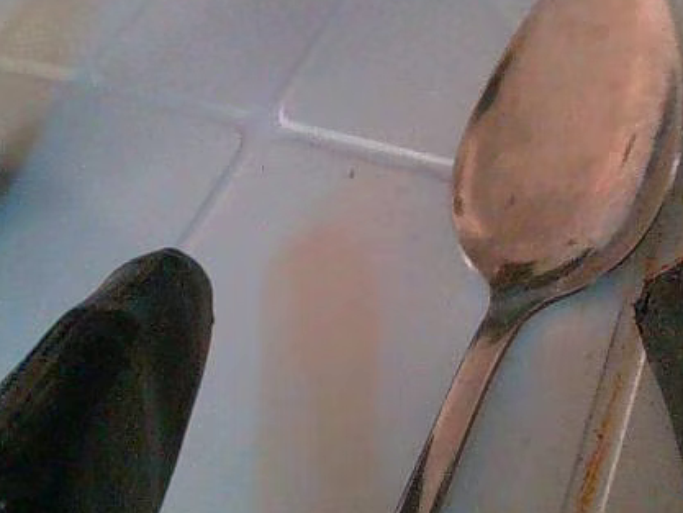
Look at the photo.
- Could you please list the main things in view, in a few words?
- Metal spoon, dark gripper fingers, pale tiled surface.
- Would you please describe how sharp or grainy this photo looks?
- The photo looks grainy and a little soft, with limited fine detail.
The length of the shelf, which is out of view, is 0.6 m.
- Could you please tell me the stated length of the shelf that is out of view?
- The stated length of the shelf is 0.6 m.
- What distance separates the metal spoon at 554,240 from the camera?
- about 113 millimetres
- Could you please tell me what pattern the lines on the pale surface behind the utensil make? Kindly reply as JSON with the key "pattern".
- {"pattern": "tile grid"}
